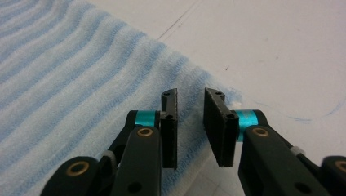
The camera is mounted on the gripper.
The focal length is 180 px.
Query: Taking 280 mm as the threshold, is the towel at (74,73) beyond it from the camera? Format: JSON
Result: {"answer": false}
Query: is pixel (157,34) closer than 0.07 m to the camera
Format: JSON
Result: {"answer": false}
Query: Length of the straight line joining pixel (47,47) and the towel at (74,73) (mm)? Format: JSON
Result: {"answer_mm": 40}
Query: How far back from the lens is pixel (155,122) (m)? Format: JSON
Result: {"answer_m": 0.076}
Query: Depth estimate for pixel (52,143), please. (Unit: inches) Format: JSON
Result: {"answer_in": 4.2}
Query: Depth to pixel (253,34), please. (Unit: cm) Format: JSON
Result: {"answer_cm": 14.4}
